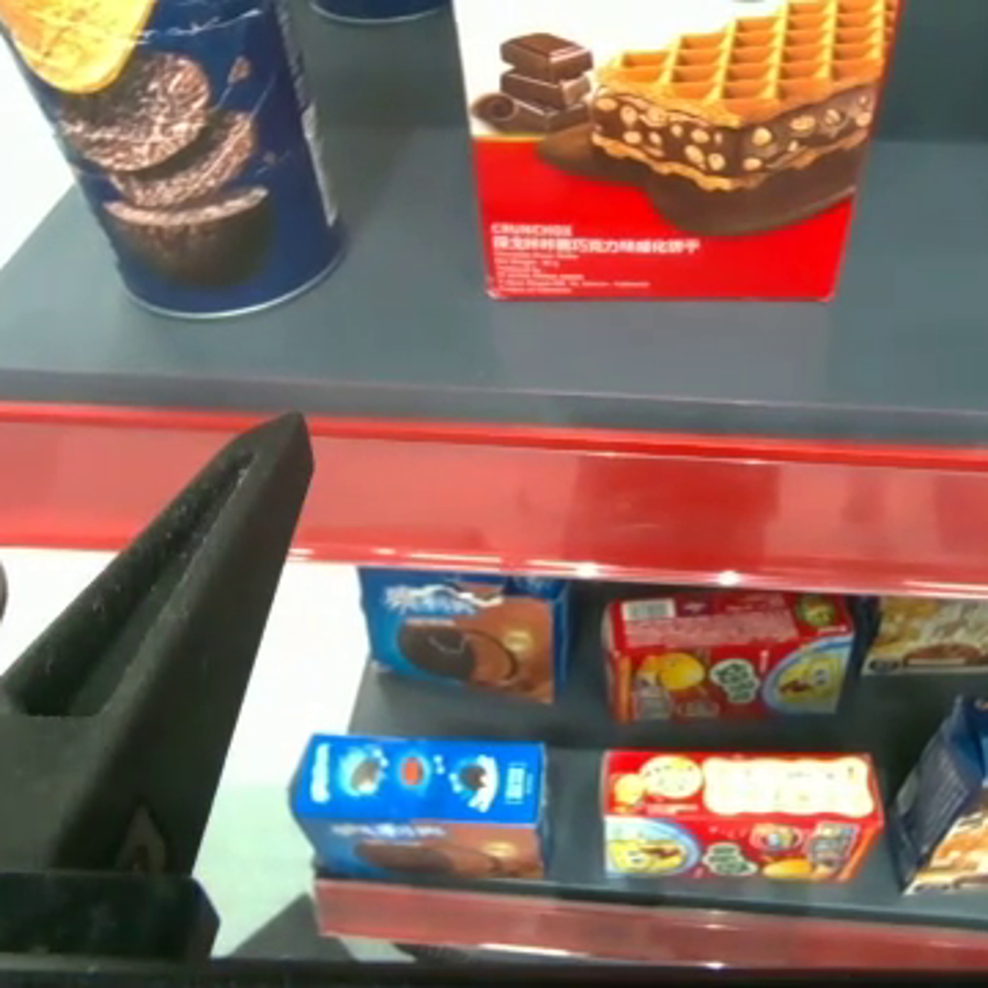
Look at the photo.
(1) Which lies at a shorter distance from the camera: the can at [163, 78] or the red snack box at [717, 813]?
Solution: the can
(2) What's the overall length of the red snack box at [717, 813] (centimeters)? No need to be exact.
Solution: 15cm
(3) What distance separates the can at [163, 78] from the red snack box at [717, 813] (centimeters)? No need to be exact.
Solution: 41cm
